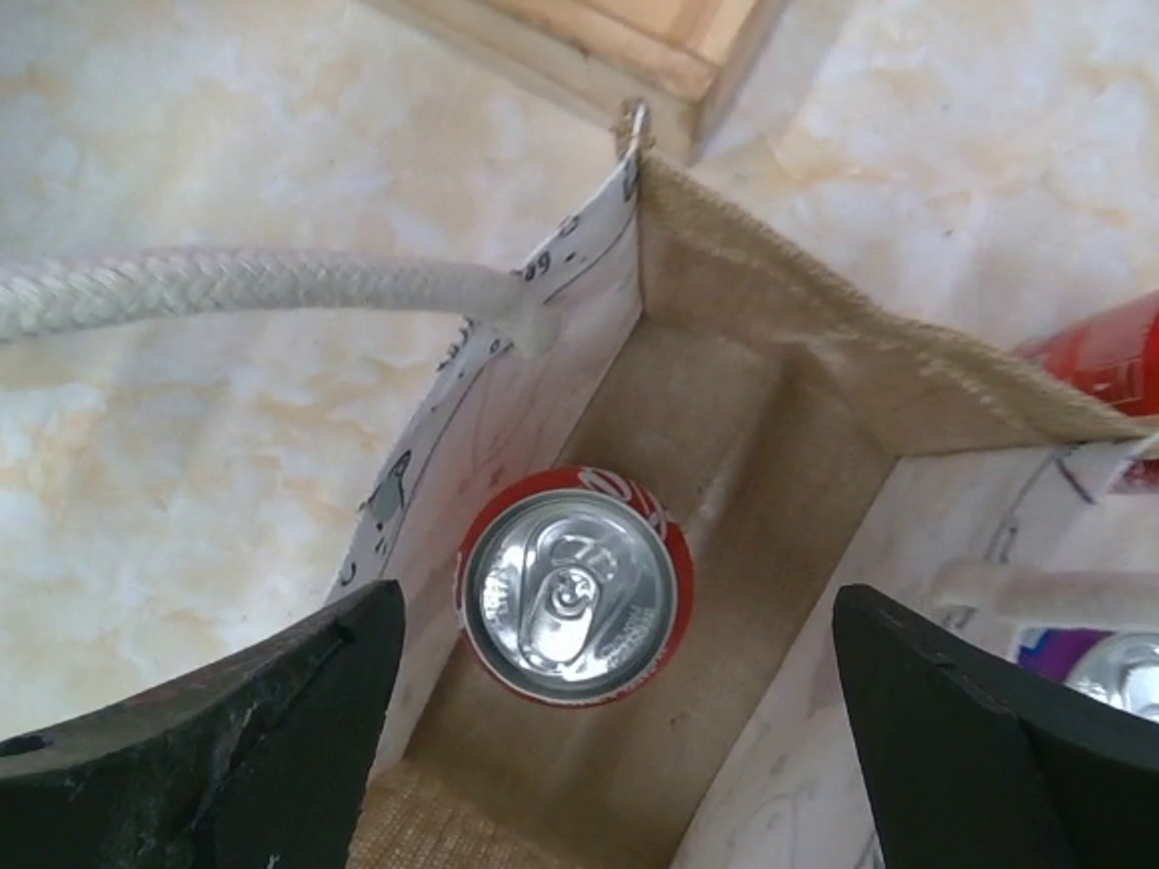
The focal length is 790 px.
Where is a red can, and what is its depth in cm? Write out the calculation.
Location: (574, 564)
Edge pixels: (574, 466), (574, 706)
Size in pixels = 706 - 466 = 240 px
Physical size ≈ 6.2 cm
Depth = focal length * physical size / size in pixels = 790 * 6.2 / 240 = 20.4 cm
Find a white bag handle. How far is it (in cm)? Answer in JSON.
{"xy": [54, 294], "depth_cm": 9.3}
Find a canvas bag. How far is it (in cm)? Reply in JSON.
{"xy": [716, 370], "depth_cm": 30.9}
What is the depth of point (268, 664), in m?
0.097
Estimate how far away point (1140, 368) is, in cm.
21.6
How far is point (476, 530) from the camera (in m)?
0.200
